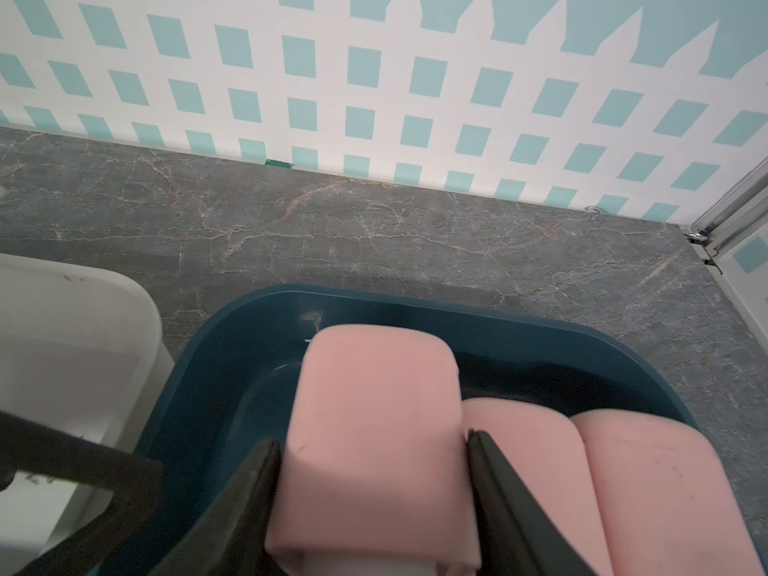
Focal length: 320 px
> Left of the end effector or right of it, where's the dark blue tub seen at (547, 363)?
Right
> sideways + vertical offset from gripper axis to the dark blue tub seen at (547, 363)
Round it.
Right 11 centimetres / down 4 centimetres
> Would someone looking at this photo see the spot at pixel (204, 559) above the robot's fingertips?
No
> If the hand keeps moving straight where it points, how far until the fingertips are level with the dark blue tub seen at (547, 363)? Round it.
9 centimetres
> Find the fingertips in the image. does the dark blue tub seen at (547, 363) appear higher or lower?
Higher
